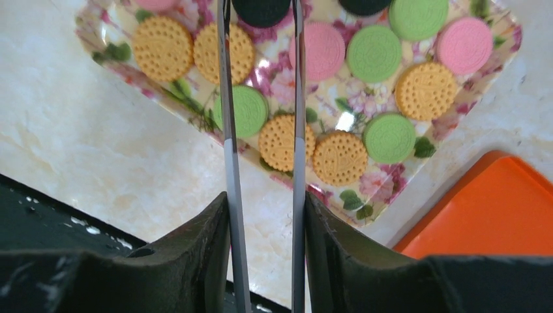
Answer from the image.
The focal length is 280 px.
[request] Viewing this image upside down (turned, not mirrored), which side of the green cookie @ column 248, row 99 is the orange cookie @ column 162, row 38 on, right or left?
[reply] right
[request] Using only one horizontal arrow key, which one, left or right, walks a crosshair from the orange cookie @ column 162, row 38 onto the pink cookie @ column 325, row 45?
[reply] right
